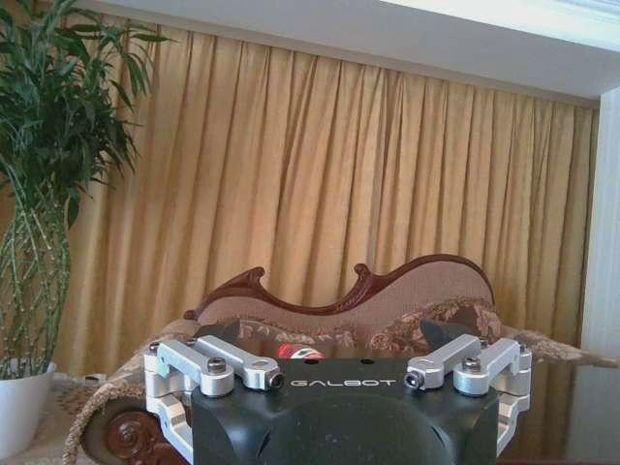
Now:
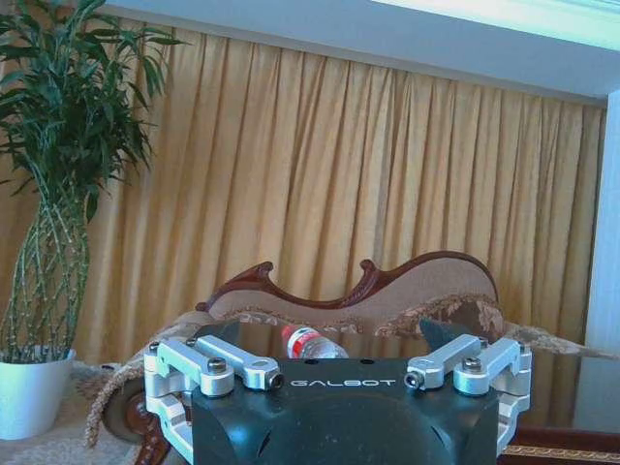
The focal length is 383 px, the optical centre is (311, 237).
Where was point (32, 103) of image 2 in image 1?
[6, 101]
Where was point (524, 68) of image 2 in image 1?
[518, 68]
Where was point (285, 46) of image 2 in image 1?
[275, 44]
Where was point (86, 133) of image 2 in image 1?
[66, 133]
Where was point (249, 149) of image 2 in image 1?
[238, 150]
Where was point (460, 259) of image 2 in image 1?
[456, 262]
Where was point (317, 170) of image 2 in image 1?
[308, 171]
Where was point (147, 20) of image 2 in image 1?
[131, 16]
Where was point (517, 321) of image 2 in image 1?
[513, 324]
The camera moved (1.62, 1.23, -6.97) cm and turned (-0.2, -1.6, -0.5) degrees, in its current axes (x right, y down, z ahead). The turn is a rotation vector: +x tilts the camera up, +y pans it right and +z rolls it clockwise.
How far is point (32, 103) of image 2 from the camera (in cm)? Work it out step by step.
In image 1: (6, 101)
Lens distortion: small
Corrected for the turn = (6, 101) rotated by (0.2, 1.6, 0.5) degrees = (24, 100)
Disparity in x = 24 - 32 = -8 px, too small to triangulate
Depth ≈ 166.9 cm
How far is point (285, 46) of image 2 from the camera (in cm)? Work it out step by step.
In image 1: (275, 44)
Lens distortion: small
Corrected for the turn = (275, 44) rotated by (0.2, 1.6, 0.5) degrees = (287, 42)
Disparity in y = 42 - 46 = -4 px, too small to triangulate
Depth ≈ 260.9 cm
